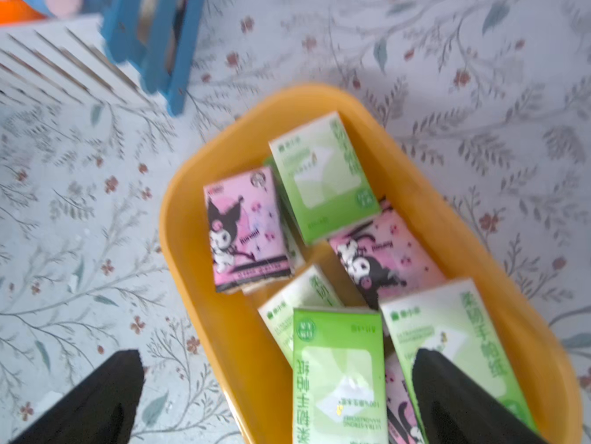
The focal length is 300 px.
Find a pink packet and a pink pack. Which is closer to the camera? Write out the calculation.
Pink packet: pixel (405, 433), depth ≈ 17.8 cm
Pink pack: pixel (246, 236), depth ≈ 19.9 cm
Depths: 17.8 < 19.9
Closer to the camera: pink packet
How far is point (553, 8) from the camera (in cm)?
24.6
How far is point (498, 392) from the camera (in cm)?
15.0
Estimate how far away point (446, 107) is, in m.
0.25
